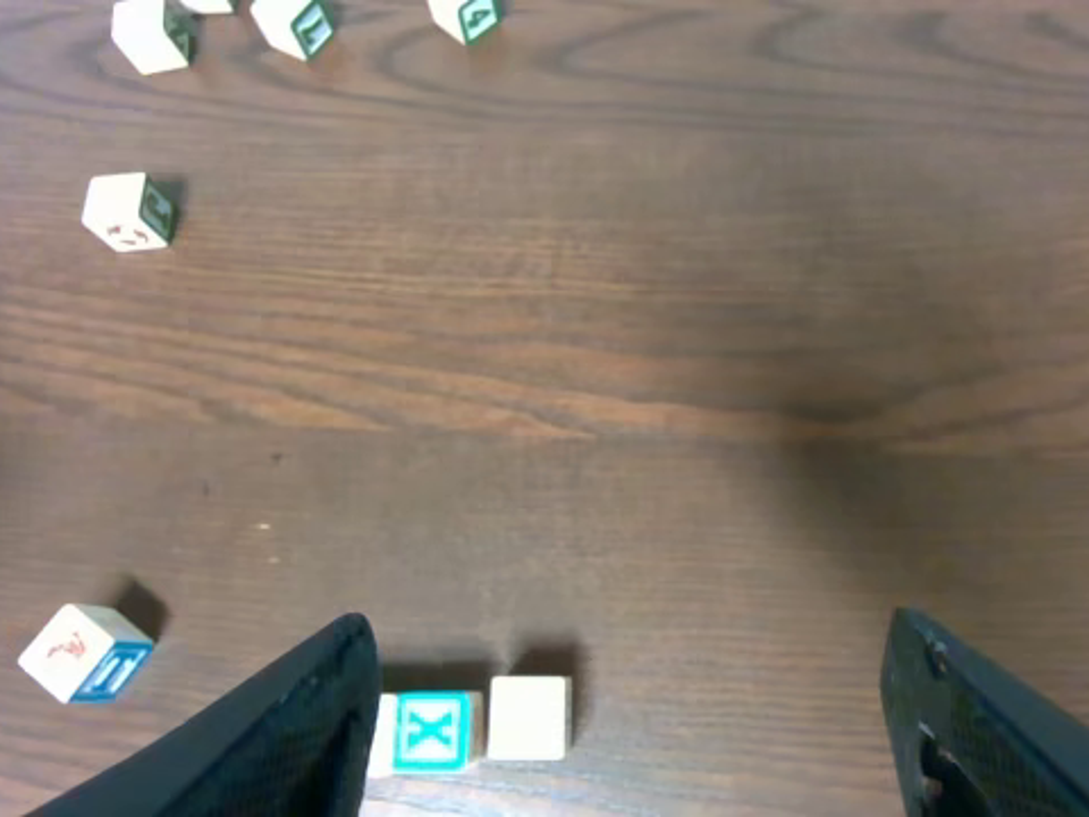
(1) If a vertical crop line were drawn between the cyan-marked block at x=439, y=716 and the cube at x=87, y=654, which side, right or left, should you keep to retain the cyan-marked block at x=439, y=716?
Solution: right
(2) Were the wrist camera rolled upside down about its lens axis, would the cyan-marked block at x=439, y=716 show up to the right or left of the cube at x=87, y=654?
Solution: left
